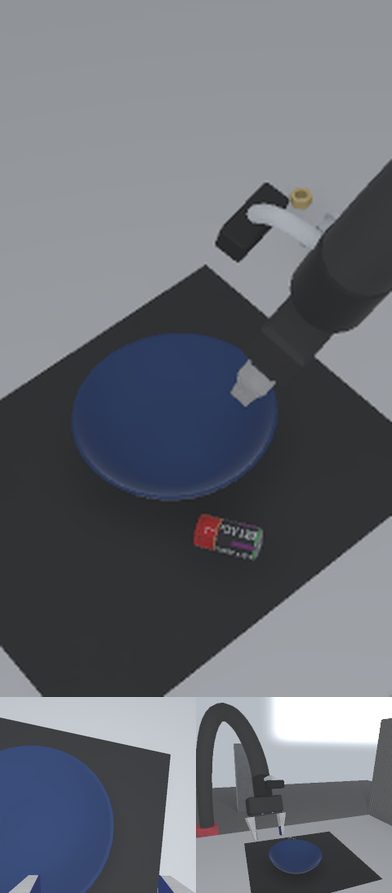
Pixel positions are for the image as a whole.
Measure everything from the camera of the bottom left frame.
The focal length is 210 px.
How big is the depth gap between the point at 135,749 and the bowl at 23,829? about 5.6 cm
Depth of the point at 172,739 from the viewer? about 30.3 cm
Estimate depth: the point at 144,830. about 25.2 cm
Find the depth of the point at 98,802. about 22.7 cm
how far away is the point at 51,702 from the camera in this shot about 30.6 cm
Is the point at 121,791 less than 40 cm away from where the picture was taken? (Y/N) Y
